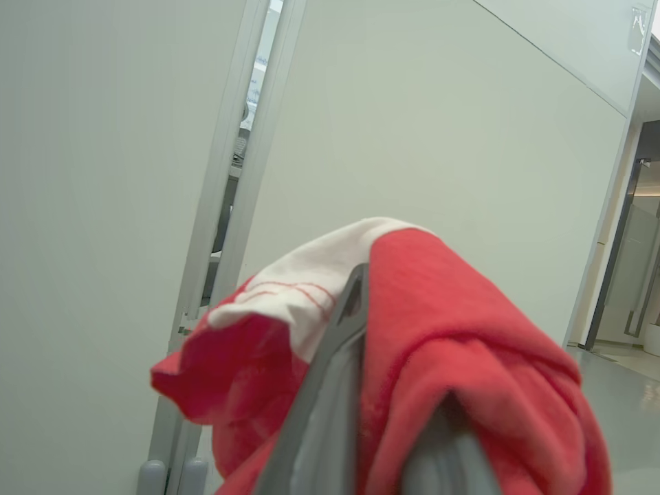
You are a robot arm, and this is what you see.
How long would a straight line from the point at (272, 237) to the held garment at (463, 323) be? (Unit: mm) Just the number.

564

Please report the distance between the lens and the held garment at (463, 323). (Unit: mm) Just the number.

67

distance from the point at (621, 321) to the point at (131, 29)? (Unit: mm) Just the number.

4507

How far back from the lens is the point at (311, 315)? (Unit: mm) Just the number.

93

Tell me whether the point at (42, 336) is closer to the camera than the point at (621, 321). Reply YES or NO.

YES

nearer the camera? the point at (148, 122) or the point at (418, 177)

point at (148, 122)

How far away does the point at (272, 237) sit from the point where this was shot? (Unit: mm) Just the number.

616

